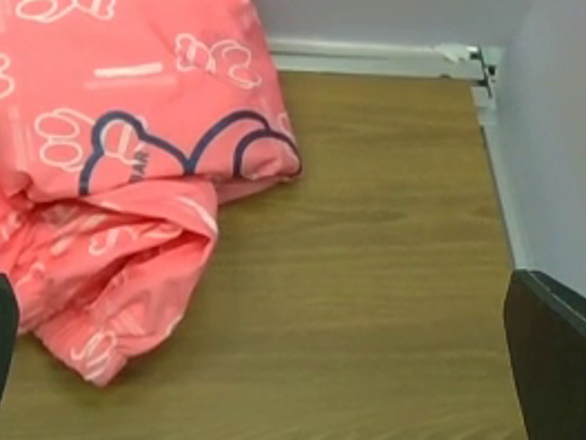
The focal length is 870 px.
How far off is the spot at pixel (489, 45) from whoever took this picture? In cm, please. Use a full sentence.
Relative to the camera, the spot at pixel (489, 45) sits at a depth of 74.4 centimetres.
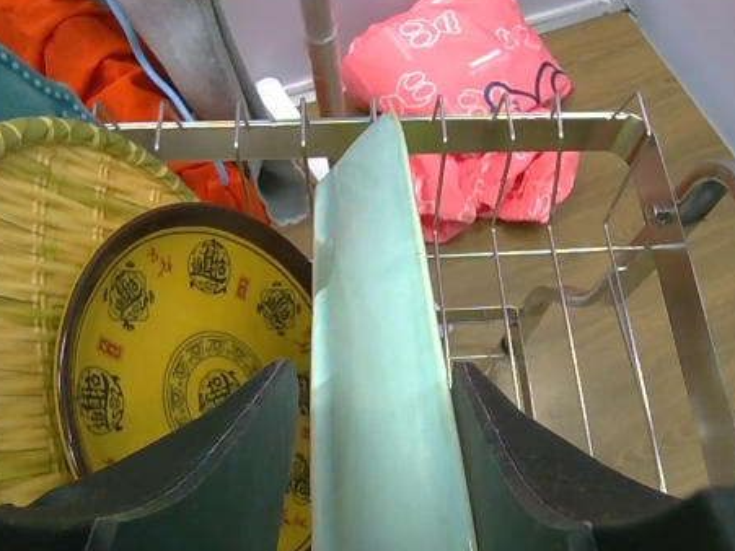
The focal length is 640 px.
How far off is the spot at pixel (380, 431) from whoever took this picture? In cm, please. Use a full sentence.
Relative to the camera, the spot at pixel (380, 431) sits at a depth of 14.0 centimetres.
